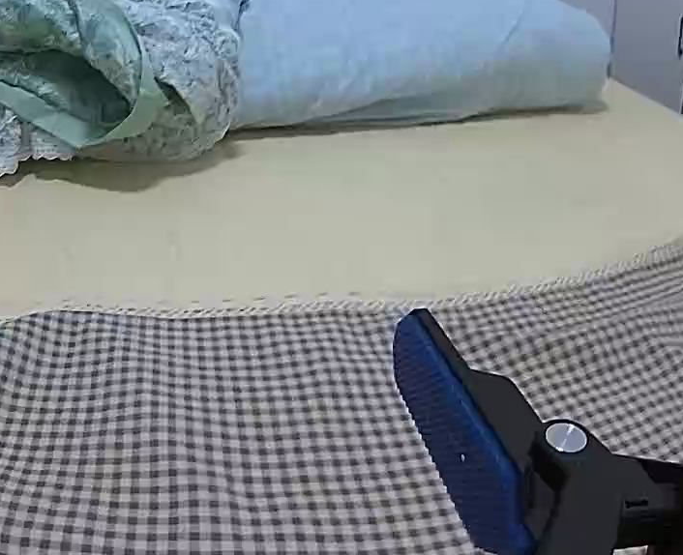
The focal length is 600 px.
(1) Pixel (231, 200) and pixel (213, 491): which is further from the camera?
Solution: Pixel (231, 200).
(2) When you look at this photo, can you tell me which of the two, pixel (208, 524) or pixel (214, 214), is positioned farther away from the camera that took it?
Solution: Pixel (214, 214).
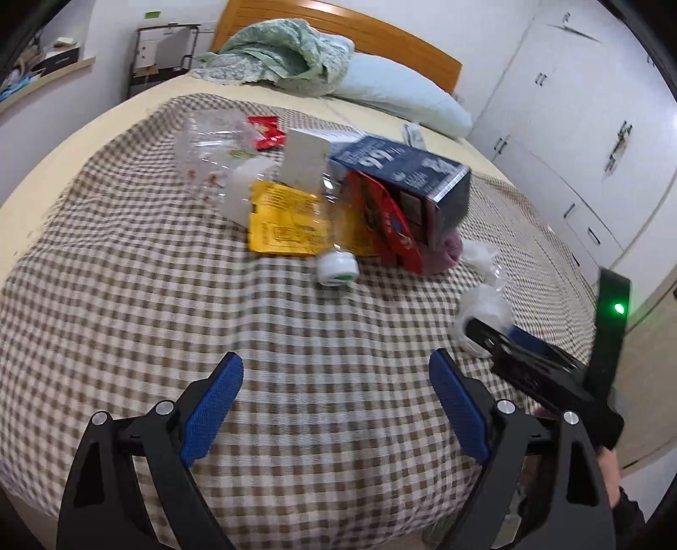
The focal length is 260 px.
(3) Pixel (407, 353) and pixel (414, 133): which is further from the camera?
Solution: Pixel (414, 133).
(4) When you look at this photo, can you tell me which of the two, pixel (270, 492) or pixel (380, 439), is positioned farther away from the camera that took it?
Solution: Pixel (380, 439).
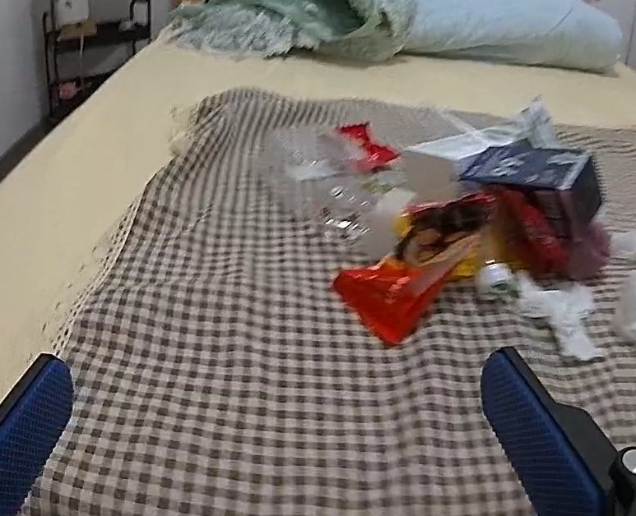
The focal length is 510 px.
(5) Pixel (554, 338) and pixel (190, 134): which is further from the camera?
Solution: Pixel (190, 134).
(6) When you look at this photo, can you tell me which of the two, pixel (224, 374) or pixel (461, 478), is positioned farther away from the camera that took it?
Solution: Pixel (224, 374).
